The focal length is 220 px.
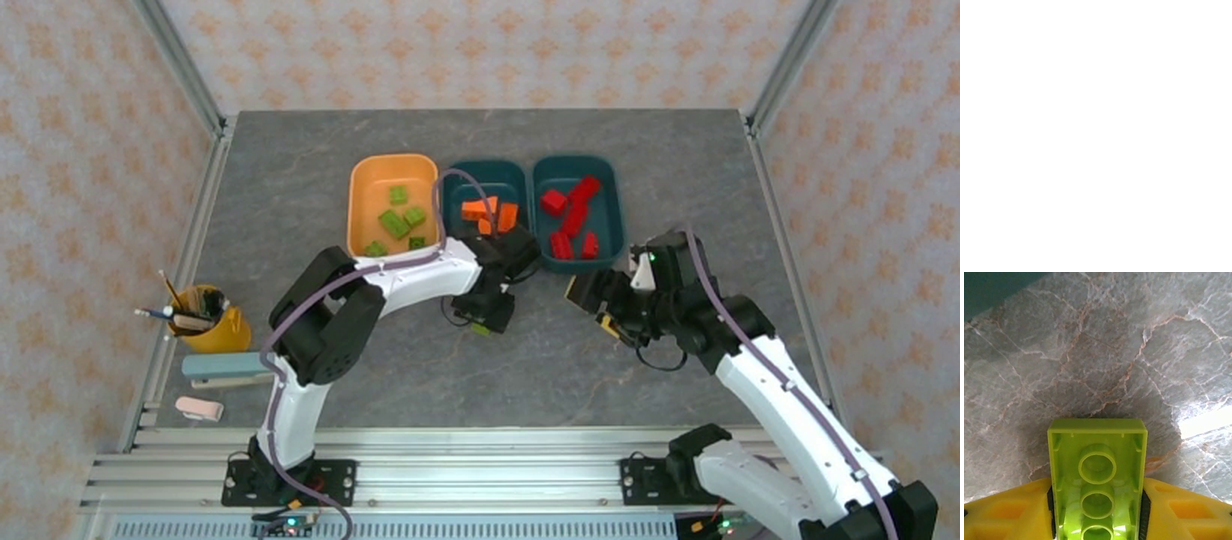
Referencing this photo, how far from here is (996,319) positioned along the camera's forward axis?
0.072 metres

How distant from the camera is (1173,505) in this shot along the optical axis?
0.229 ft

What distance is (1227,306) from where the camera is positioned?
70 mm

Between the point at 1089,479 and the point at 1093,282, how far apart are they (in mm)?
65

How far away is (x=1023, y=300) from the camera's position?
0.070 metres

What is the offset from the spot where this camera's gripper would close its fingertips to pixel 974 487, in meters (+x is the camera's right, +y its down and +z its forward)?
(-0.053, 0.000, 0.000)

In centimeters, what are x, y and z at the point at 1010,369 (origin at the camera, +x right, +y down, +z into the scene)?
(-3.1, -1.3, 7.7)

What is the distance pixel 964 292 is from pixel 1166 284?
64 millimetres

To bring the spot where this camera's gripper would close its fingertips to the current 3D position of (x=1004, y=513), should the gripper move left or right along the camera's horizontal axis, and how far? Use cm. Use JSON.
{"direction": "left", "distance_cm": 3.0}

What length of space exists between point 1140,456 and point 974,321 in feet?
0.234

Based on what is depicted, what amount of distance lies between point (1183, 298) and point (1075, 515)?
8.7 cm

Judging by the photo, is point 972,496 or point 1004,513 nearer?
point 1004,513

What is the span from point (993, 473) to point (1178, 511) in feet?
0.241

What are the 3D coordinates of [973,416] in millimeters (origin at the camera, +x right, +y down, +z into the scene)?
(-48, 4, 83)

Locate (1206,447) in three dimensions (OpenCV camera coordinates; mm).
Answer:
(43, 16, 87)

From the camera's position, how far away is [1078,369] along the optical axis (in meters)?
0.077

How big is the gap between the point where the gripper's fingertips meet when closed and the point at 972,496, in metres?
0.056

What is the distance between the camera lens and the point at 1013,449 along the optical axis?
0.287 feet

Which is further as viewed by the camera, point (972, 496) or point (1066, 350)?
point (972, 496)

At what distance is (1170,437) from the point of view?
85mm

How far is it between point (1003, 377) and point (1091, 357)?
3.3 cm

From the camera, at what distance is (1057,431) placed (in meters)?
0.071

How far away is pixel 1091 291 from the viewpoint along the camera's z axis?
0.227 feet
